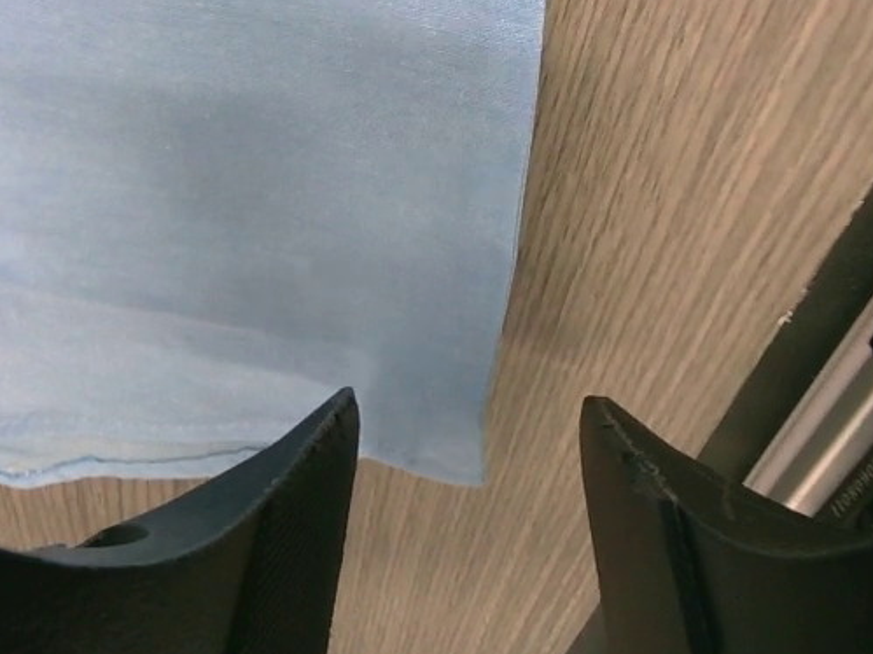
Measured sideways from the fingers, the position of the cloth at x=231, y=123 is 0.044 m left.
